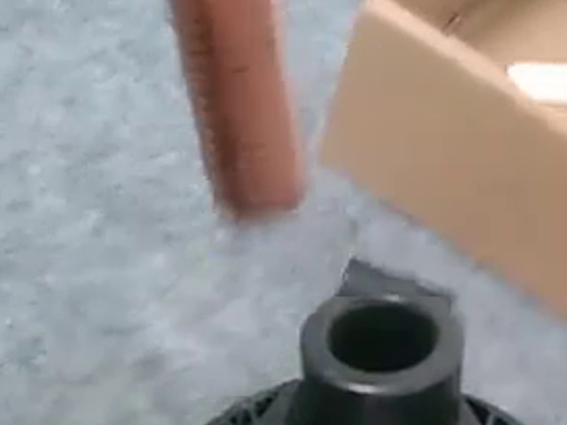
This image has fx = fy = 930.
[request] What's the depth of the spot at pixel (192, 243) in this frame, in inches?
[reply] approx. 11.6 inches
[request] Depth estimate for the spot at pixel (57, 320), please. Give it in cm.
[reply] approx. 27.0 centimeters
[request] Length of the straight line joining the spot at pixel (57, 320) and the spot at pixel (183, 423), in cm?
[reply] approx. 4.6 centimeters
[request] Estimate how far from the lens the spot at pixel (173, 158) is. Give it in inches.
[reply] approx. 12.5 inches
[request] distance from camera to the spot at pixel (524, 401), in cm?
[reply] approx. 28.0 centimeters
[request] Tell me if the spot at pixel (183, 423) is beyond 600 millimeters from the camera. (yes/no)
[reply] no
